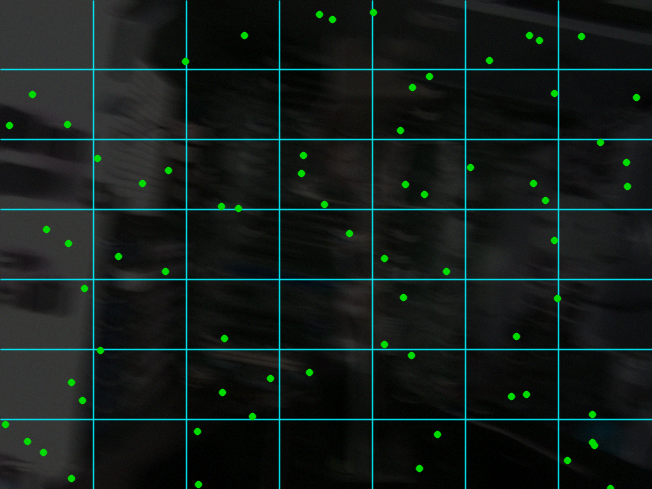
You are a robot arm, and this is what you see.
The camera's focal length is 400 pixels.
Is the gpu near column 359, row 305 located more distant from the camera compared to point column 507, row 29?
No

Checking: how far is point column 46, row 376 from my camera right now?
0.414 m

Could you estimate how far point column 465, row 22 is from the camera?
0.272 m

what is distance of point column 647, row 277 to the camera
0.323 m

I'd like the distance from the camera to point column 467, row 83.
0.370 m

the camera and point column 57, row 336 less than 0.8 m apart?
Yes

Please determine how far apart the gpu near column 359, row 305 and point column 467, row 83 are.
0.306 m

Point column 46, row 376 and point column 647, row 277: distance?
0.572 m

